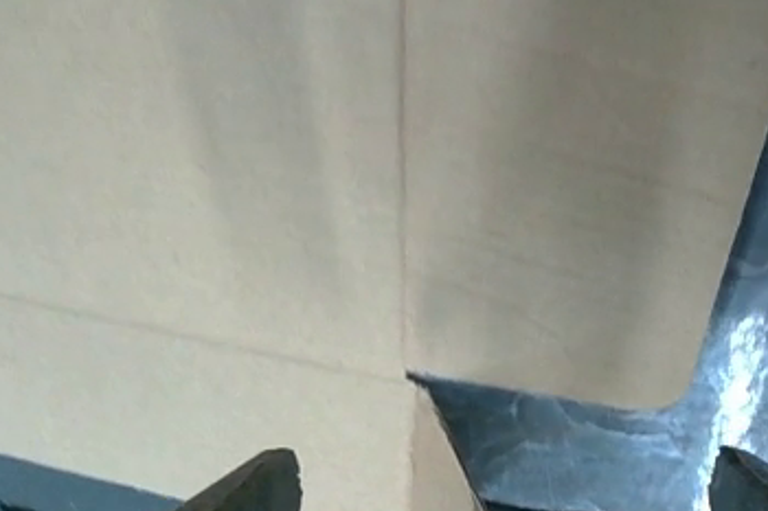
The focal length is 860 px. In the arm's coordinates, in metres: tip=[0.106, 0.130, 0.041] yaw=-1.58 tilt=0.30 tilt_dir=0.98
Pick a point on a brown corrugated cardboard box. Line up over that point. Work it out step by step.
Brown corrugated cardboard box: pixel (213, 134)
Going straight down, the gripper lands at: (541, 349)
Error right in the image ≈ -0.061 m
Error up in the image ≈ 0.040 m
Image right, in the arm's axes = (cos(yaw), sin(yaw)) = (cos(-1.58), sin(-1.58)) = (-0.009, -1.000)
Image up, in the arm's axes = (-sin(yaw), cos(yaw)) = (1.000, -0.009)
Move = error right × image right + error up × image up = -0.061 × (-0.009, -1.000) + 0.040 × (1.000, -0.009) = (0.041, 0.061) m
Goal = tip + move = (0.106, 0.130) + (0.041, 0.061) = (0.147, 0.191) m
Length of the move = √(0.041² + 0.061²) = 0.073 m
Lined up before moving (within 0.02 m)? 0.073 ≥ 0.02, so no
